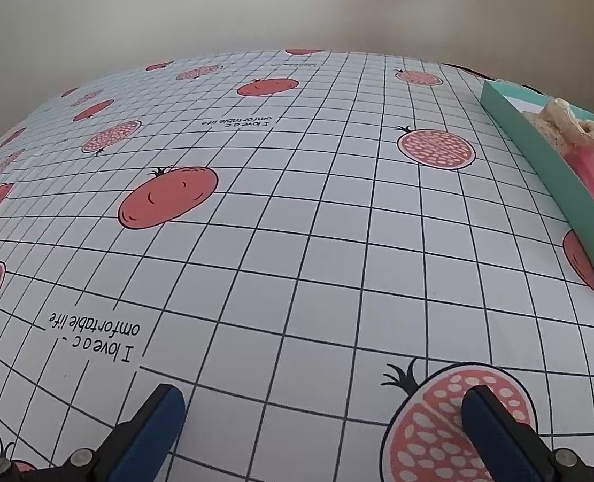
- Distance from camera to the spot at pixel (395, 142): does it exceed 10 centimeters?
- yes
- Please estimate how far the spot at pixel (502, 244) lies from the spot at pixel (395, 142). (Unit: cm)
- Just about 11.7 centimeters.
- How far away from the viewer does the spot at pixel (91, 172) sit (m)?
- 0.250 meters.
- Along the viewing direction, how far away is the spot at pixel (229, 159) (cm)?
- Its depth is about 22.9 centimeters.
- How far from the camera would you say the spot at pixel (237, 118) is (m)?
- It's about 0.285 meters away.
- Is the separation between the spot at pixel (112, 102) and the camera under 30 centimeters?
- no
